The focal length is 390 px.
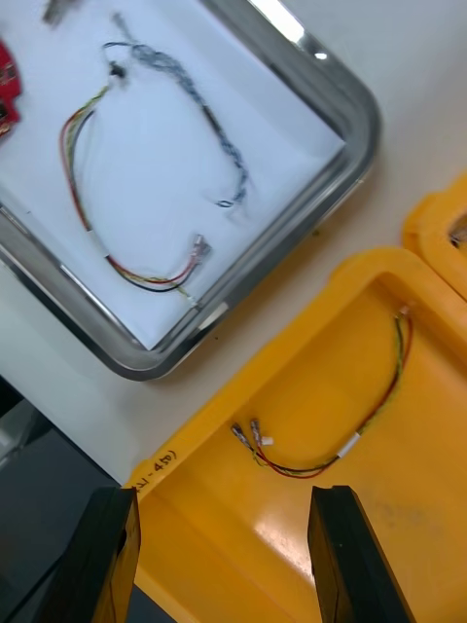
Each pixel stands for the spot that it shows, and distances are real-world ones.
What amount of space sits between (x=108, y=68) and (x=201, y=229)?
133mm

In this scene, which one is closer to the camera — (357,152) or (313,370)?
(357,152)

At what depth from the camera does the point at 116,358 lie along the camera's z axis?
29.6 cm

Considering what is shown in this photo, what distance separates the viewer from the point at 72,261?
1.025ft

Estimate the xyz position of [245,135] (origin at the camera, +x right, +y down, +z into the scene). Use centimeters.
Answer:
(1.4, -12.4, 27.0)

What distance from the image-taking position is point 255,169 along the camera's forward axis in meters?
0.274

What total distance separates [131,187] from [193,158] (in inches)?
2.05

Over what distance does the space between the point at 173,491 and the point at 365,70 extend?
0.361 metres

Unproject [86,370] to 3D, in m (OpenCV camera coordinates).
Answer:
(-0.122, 0.052, 0.336)

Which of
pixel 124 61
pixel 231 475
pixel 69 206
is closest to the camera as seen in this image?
pixel 124 61

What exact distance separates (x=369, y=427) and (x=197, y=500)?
0.164m

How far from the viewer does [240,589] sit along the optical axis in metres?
0.337

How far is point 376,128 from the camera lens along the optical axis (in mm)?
229

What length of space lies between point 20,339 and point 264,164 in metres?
0.256

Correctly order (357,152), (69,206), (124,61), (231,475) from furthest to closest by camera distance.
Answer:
(231,475)
(69,206)
(124,61)
(357,152)

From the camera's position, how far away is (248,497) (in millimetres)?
331

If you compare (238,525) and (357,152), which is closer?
(357,152)

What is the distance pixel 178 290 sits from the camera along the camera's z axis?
302mm

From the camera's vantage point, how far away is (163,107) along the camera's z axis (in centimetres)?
27.5

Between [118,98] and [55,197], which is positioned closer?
[118,98]

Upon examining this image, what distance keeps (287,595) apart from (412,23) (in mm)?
457

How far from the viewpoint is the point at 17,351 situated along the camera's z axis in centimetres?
34.4

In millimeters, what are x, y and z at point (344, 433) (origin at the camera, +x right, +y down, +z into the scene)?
(95, 97, 303)
